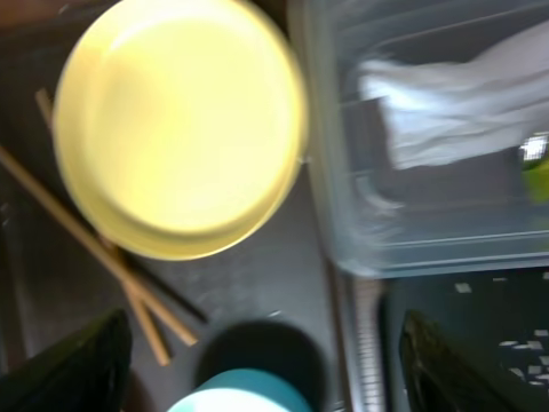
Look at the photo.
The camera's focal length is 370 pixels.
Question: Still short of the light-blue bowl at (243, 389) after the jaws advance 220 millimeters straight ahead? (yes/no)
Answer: no

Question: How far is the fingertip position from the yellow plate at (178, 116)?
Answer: I estimate 211 millimeters.

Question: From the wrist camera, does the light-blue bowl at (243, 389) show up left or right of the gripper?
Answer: Confirmed: left.

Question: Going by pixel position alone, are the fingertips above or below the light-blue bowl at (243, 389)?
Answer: In the photo, the fingertips are above the light-blue bowl at (243, 389).

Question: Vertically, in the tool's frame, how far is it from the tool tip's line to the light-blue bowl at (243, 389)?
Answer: I'd say 134 millimeters down.

